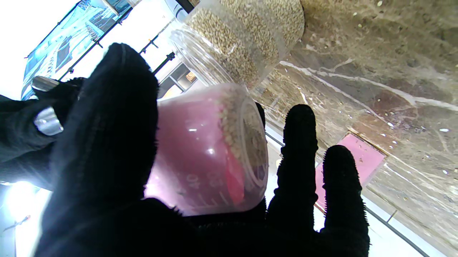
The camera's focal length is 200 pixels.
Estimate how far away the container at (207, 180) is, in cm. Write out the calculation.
Real size ≈ 5.9 cm
Opposite edges: (200, 89), (208, 213)
Size in pixels = √((208 - 200)² + (213 - 89)²) = 124 px
Distance from the camera = focal length · real size / size in pixels = 200 · 5.9 / 124 = 9.5 cm
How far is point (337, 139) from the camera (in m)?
0.308
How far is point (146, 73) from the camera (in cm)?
7.0
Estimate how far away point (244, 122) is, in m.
0.091
